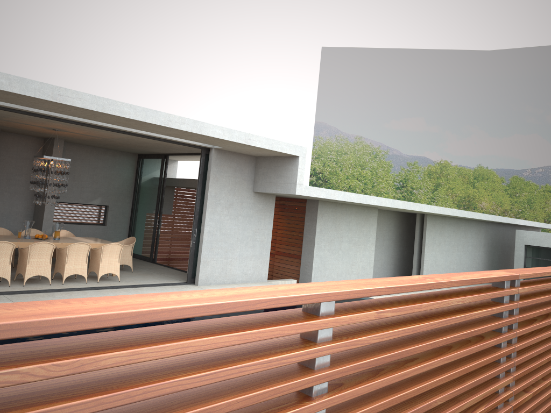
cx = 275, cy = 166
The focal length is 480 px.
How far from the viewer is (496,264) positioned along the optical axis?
24.8 metres

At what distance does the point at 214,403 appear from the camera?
1.21 m

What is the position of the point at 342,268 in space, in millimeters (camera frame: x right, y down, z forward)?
(2135, 3253, 15156)

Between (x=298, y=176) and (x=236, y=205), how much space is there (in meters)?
1.80

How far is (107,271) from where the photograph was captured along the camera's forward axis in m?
10.3

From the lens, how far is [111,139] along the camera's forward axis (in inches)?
460

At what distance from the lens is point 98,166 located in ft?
47.1

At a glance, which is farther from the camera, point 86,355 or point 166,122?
point 166,122

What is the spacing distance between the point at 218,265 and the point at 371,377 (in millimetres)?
10052

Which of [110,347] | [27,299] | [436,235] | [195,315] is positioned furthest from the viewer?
[436,235]

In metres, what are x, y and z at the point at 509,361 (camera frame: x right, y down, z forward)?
(1.39, 1.16, 2.83)

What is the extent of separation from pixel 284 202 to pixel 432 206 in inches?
202

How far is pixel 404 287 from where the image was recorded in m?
1.89

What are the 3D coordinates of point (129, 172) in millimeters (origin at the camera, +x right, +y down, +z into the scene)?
(-4632, 199, 15076)

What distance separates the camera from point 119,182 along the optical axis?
584 inches

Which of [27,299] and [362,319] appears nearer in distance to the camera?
[362,319]

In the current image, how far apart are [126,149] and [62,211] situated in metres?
2.54

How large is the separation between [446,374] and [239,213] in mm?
9971

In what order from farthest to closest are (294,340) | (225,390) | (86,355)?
(294,340)
(225,390)
(86,355)

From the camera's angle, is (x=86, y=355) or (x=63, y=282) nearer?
(x=86, y=355)

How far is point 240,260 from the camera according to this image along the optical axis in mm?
12040

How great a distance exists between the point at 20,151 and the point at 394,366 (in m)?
13.2

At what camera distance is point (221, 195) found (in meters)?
11.6
